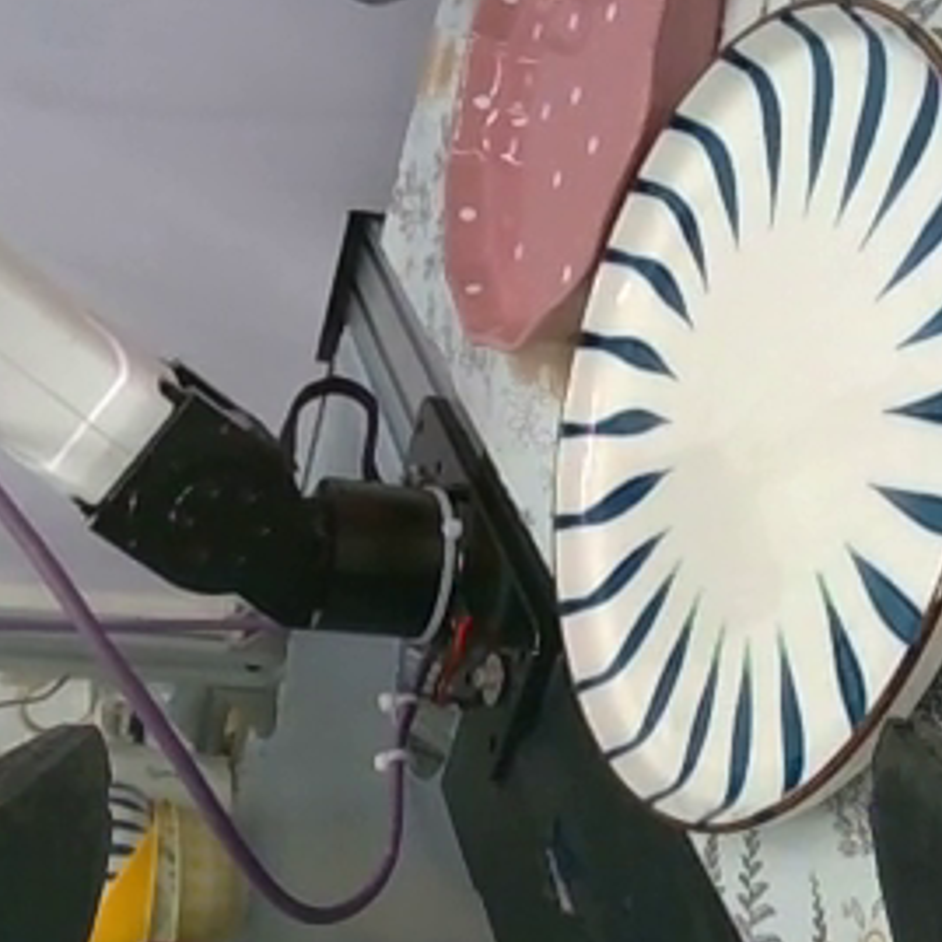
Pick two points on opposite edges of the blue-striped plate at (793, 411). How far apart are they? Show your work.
True span: about 19.0 cm
Edge pixels: (711, 826), (875, 5)
Span in the image = sqrt((875 - 711)^2 + (826 - 5)^2) = 837 px
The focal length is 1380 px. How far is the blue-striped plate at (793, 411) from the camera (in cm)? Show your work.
Depth = focal length * true span / span in the image = 1380 * 19.0 / 837 = 31.3 cm
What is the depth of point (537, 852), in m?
0.471
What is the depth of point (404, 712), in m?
0.624
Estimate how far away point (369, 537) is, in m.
0.532
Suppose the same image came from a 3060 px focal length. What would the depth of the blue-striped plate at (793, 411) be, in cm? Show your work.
Depth = focal length * true span / span in the image = 3060 * 19.0 / 837 = 69.5 cm
